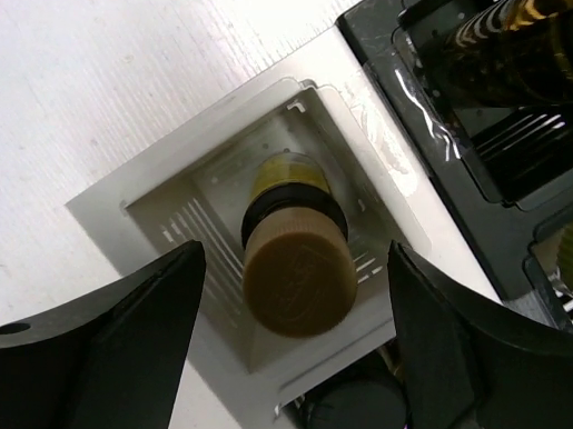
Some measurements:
the surface at <88, 422>-the black holder at <375, 26> closer to camera: surface at <88, 422>
camera range to the dark-capped bottle at <354, 418> (cm): 16.2
measured depth of the surface at <284, 136> (cm): 24.4
range to the surface at <85, 371> (cm): 7.6
proximity winner the surface at <194, 203> vs the brown-and-gold bottle at <564, 31>: brown-and-gold bottle at <564, 31>
the surface at <214, 96> depth estimate (cm): 26.5
the surface at <219, 287> range from camera (cm): 18.3
